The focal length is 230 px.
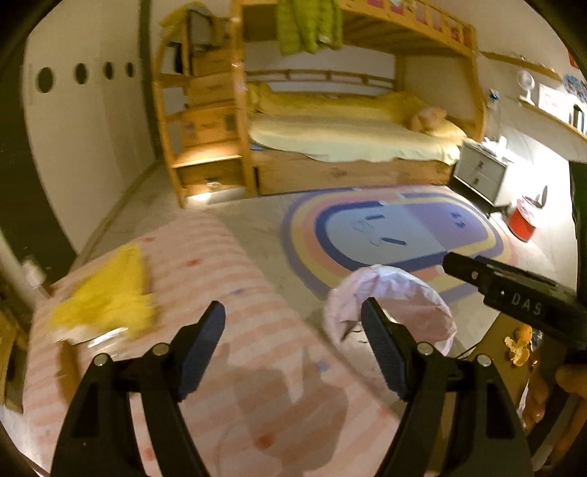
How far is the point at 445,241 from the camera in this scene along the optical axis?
3.185 ft

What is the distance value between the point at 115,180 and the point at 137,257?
5.294 feet

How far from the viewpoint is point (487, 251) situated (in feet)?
2.969

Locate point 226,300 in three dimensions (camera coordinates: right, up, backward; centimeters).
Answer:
(-7.8, -6.2, -25.4)

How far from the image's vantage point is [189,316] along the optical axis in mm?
235

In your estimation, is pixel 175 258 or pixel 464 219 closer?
pixel 175 258

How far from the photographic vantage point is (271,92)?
1.847 m

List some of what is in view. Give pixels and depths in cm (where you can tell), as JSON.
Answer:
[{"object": "grey nightstand", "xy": [481, 173]}, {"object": "red bin", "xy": [521, 224]}, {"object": "clear wrapper", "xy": [108, 337]}, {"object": "wooden bunk bed", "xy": [349, 139], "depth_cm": 116.6}, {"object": "pink checked cushion", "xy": [228, 323]}, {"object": "pink bag", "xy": [393, 312], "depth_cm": 52.6}]

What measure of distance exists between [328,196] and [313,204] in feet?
0.404

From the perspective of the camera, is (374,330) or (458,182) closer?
(374,330)

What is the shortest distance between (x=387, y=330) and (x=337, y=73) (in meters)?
2.818

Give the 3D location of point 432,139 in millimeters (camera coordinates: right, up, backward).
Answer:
(1078, 835, -1357)

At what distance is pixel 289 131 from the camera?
112.8cm

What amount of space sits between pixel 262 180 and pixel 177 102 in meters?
1.766

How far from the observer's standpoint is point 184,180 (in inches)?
50.57

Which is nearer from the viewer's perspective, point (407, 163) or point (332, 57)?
point (407, 163)

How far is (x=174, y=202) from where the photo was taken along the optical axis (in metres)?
1.339

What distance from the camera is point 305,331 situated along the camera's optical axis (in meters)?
0.245
